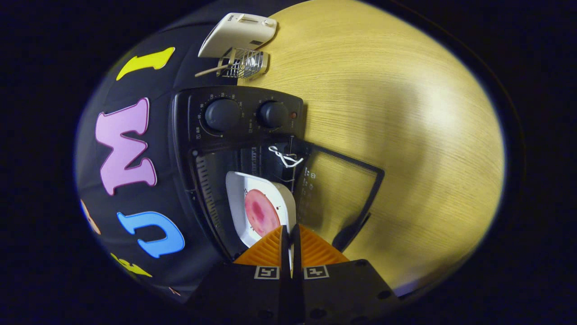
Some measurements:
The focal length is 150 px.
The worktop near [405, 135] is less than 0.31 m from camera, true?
Yep.
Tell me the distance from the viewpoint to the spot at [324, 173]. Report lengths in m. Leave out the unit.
0.210
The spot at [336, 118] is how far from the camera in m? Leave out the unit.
0.178
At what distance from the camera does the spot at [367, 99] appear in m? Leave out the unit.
0.145
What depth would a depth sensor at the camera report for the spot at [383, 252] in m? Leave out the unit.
0.155
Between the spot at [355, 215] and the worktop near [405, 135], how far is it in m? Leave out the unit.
0.142
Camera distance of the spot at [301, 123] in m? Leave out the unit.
0.213
